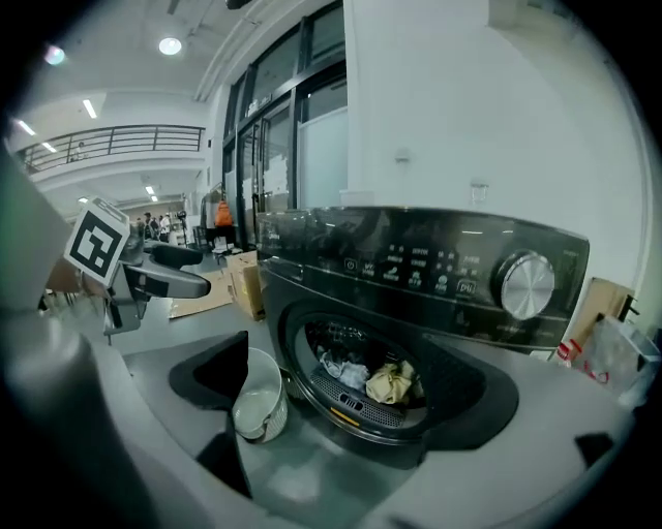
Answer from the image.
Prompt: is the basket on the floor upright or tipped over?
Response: The basket is standing upright.

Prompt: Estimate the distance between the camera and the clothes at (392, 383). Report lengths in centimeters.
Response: 37.5 cm

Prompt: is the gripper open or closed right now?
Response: The gripper is open, with its jaws spread well apart.

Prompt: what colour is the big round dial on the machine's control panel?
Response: Silver

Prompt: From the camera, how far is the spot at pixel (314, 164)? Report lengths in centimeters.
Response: 152.1 cm

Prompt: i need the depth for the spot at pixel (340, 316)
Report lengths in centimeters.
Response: 24.5 cm

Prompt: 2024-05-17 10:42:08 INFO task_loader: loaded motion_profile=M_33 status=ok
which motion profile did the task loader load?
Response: It loaded motion profile M_33.

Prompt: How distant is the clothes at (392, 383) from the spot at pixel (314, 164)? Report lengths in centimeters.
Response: 184.9 cm

